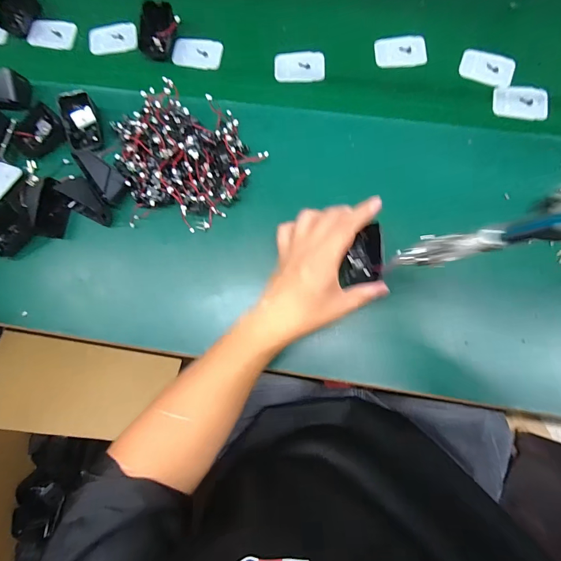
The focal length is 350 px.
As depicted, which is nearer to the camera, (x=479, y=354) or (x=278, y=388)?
(x=479, y=354)

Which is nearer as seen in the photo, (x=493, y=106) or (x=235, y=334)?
(x=235, y=334)

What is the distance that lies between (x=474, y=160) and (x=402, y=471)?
396mm

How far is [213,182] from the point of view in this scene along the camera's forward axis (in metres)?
0.445

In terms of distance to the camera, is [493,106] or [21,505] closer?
[493,106]

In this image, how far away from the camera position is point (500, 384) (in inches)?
18.36

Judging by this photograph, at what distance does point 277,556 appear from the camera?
0.784 feet

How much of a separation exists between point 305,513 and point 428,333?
1.123ft

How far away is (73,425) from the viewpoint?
530 mm

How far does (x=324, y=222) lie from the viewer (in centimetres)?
36.1

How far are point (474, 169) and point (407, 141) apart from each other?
0.318 ft

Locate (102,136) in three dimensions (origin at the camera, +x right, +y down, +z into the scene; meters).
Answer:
(-0.244, -0.197, 0.475)

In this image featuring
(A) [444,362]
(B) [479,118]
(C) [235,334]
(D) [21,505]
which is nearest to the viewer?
(C) [235,334]

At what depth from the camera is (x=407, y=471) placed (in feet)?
1.103

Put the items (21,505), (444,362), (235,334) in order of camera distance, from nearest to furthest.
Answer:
(235,334) → (444,362) → (21,505)

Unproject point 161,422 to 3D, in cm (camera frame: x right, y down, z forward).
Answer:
(-11.4, 13.6, 33.2)

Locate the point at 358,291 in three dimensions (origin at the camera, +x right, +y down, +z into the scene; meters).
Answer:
(0.084, 0.012, 0.372)

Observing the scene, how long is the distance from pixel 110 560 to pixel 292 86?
55.0 centimetres

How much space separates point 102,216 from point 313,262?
0.292m

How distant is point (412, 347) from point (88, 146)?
22.04 inches

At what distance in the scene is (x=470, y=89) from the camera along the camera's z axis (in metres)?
0.472

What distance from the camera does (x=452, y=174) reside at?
0.484 m

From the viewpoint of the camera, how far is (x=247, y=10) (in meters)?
0.493
